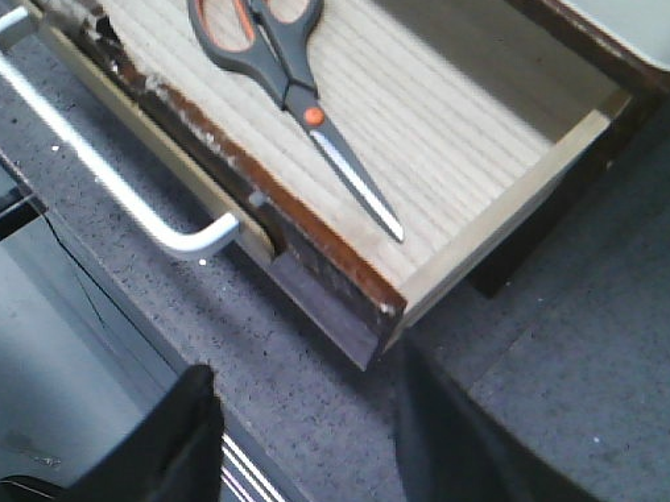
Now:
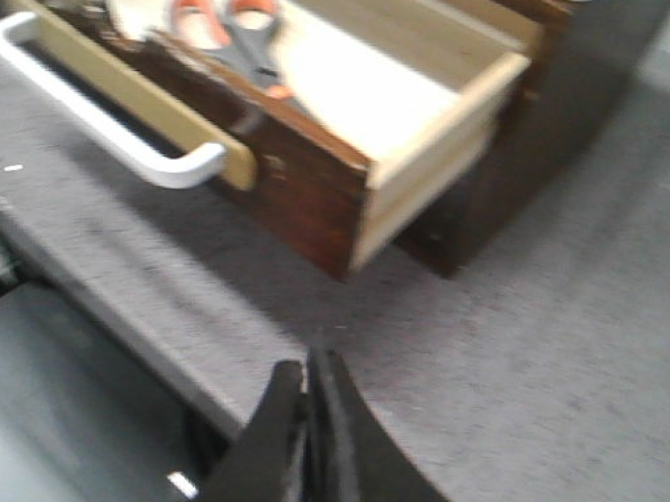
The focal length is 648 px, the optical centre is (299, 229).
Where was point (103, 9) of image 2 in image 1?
[101, 36]
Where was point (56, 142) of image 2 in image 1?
[74, 101]
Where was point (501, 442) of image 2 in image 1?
hidden
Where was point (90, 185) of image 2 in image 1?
[113, 157]
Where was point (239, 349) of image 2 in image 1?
[257, 368]
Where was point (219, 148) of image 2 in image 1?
[233, 221]
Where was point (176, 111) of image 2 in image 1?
[188, 168]
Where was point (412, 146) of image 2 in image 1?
[455, 253]
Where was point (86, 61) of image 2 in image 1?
[92, 81]
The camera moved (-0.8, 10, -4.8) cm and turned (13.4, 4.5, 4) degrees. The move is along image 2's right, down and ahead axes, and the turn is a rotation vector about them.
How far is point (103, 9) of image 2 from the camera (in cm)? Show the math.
Same point in image 1: (101, 36)
Lens distortion: small
Without the rotation = (101, 36) rotated by (-13.4, -4.5, -4) degrees = (45, 206)
Shift in y = 206 - 9 = 197 px
Pixels from centre = 206 - 229 = -23 px
Depth = (focal length × move down - pixels from centre × move ahead) / shift = (648 × 10 - (-23) × (-4.8)) / 197 = (6480 - 110.4) / 197 = 6369.6 / 197 = 32.3 cm
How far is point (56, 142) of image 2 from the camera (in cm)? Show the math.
Same point in image 1: (74, 101)
Lens distortion: small
Without the rotation = (74, 101) rotated by (-13.4, -4.5, -4) degrees = (16, 271)
Shift in y = 271 - 142 = 129 px
Pixels from centre = 271 - 229 = 42 px
Depth = (focal length × move down - pixels from centre × move ahead) / shift = (648 × 10 - 42 × (-4.8)) / 129 = (6480 - (-201.6)) / 129 = 6681.6 / 129 = 51.8 cm
